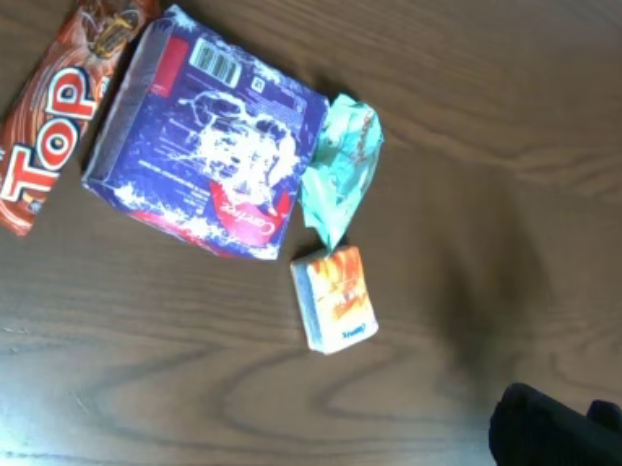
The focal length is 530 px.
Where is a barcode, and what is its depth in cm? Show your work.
Pixel: (208, 60)
Opposite edges: (194, 49), (239, 76)
Size in pixels = sqrt((239 - 194)^2 + (76 - 49)^2) = 52 px
Actual size: about 3.1 cm
Depth = focal length * actual size / size in pixels = 530 * 3.1 / 52 = 31.6 cm
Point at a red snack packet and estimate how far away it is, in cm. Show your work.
Pixel: (5, 184)
Opposite edges: (35, 73), (94, 110)
Size in pixels = sqrt((94 - 35)^2 + (110 - 73)^2) = 70 px
Actual size: about 4.2 cm
Depth = focal length * actual size / size in pixels = 530 * 4.2 / 70 = 31.8 cm
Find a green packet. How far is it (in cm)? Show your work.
Pixel: (338, 174)
Opposite edges: (316, 229), (366, 104)
Size in pixels = sqrt((366 - 316)^2 + (229 - 104)^2) = 135 px
Actual size: about 10.0 cm
Depth = focal length * actual size / size in pixels = 530 * 10.0 / 135 = 39.3 cm
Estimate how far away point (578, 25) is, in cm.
57.2
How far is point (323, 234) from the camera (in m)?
0.394
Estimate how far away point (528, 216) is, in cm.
54.8
